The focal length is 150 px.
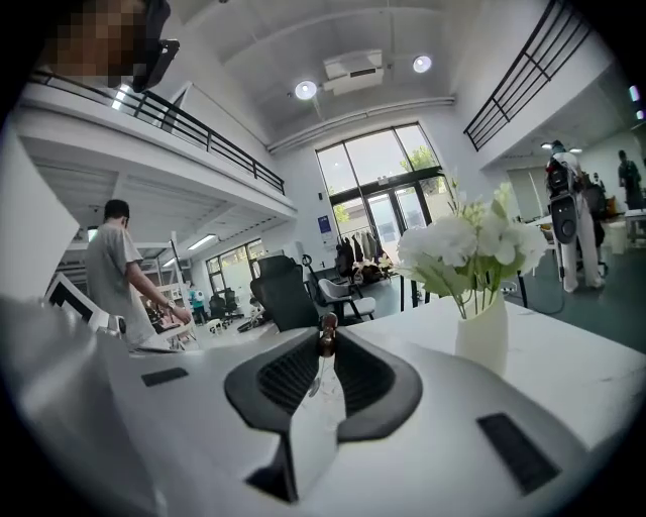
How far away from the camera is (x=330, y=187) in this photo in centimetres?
405.7

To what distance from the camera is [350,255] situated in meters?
3.869

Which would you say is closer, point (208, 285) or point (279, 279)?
point (279, 279)

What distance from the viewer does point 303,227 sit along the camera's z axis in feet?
13.776

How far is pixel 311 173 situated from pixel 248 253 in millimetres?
3165

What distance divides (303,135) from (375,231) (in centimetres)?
335.8

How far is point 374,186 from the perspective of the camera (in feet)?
12.445

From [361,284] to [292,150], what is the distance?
172.93 inches

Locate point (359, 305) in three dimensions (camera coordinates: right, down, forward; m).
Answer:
(0.355, 0.500, 1.550)

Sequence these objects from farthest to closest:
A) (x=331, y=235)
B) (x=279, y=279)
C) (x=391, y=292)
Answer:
(x=331, y=235) → (x=391, y=292) → (x=279, y=279)

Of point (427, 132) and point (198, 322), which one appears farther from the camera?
point (198, 322)

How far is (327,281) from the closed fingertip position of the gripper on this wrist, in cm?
162.0

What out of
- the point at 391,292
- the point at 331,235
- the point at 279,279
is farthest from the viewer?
the point at 331,235

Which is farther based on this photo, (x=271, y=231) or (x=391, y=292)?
(x=271, y=231)

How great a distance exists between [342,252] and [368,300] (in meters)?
2.347

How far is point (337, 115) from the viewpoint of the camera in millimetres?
3255

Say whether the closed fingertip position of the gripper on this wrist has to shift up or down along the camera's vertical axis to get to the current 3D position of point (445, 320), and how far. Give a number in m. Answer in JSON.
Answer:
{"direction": "down", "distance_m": 0.142}

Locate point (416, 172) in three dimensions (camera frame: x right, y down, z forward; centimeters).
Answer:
(243.1, -231.1, 346.0)

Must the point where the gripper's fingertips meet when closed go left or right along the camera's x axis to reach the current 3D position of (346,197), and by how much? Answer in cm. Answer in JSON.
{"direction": "right", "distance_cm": 57.1}

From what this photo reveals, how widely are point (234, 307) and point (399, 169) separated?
6757 millimetres

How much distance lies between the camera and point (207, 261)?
487.2 centimetres

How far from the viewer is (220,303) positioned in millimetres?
4591

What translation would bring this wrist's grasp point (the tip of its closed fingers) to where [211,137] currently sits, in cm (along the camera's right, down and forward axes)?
(-196.9, -212.7, 175.5)

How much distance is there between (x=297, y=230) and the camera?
13.921 ft

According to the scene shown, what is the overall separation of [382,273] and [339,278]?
3.599 feet

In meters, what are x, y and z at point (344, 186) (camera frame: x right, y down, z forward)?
(0.514, -1.973, 3.972)

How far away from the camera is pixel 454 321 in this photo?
1.178 feet
